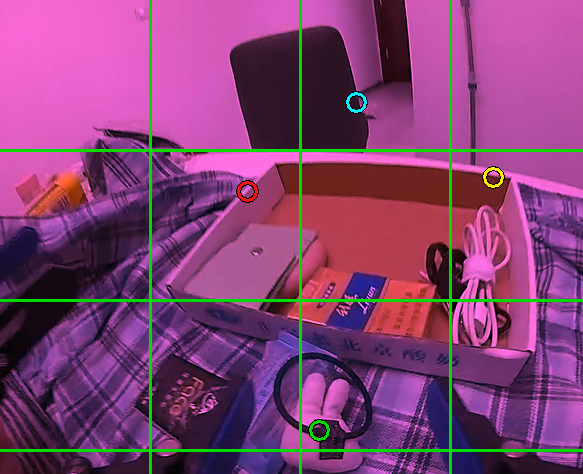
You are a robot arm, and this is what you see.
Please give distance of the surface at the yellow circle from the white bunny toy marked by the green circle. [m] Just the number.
0.252

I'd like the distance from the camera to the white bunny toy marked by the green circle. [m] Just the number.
0.134

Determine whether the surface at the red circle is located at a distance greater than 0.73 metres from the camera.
no

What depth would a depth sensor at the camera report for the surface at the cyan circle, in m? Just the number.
1.110

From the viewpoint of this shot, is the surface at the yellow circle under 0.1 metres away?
no

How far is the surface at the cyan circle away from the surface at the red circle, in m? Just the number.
0.937

